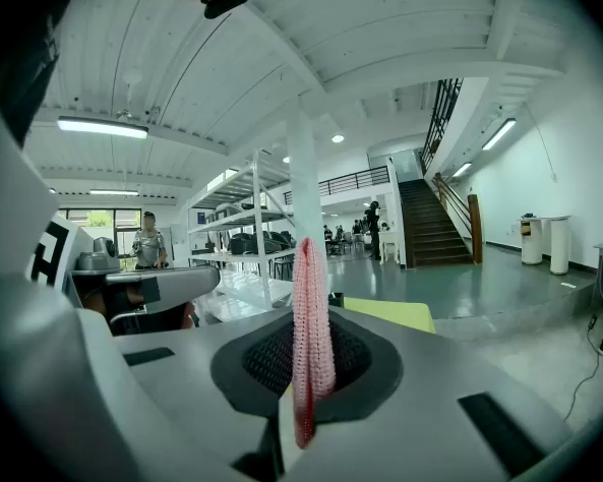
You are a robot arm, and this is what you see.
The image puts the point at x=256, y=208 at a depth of 1.26m.
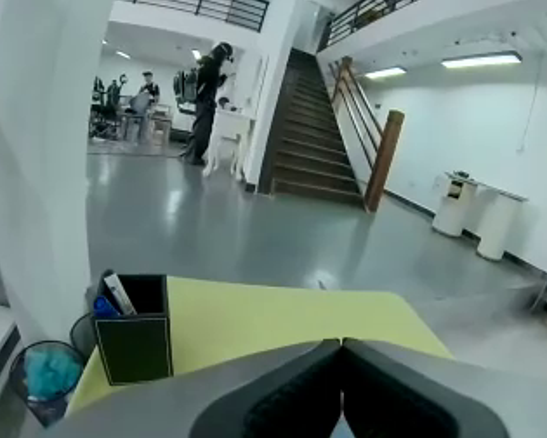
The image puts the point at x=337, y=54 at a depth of 4.20m.
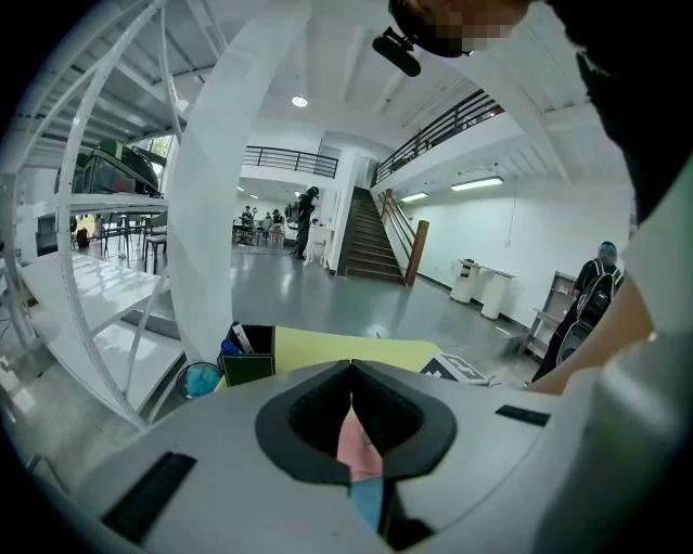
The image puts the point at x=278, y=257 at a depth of 3.06m.
